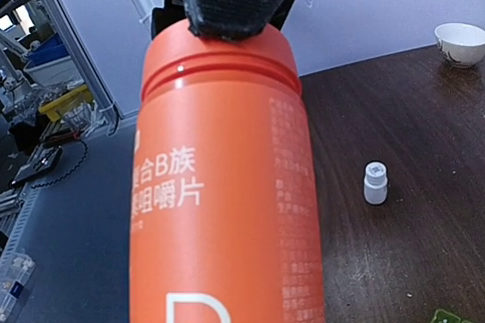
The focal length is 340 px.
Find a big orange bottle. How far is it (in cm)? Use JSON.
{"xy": [228, 312], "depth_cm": 6.5}
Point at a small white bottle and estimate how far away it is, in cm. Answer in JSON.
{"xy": [375, 184], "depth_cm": 38.2}
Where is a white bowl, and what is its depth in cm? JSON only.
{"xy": [469, 51], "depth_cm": 49.3}
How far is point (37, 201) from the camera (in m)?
0.66
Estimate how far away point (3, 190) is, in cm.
242.0
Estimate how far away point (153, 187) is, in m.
0.08
